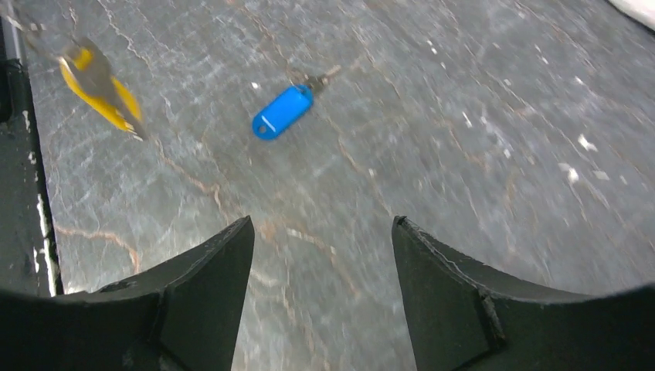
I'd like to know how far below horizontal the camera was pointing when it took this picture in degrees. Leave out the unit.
75

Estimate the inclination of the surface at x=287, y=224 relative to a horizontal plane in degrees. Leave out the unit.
0

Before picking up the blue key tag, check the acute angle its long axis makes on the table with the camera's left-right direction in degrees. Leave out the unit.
41

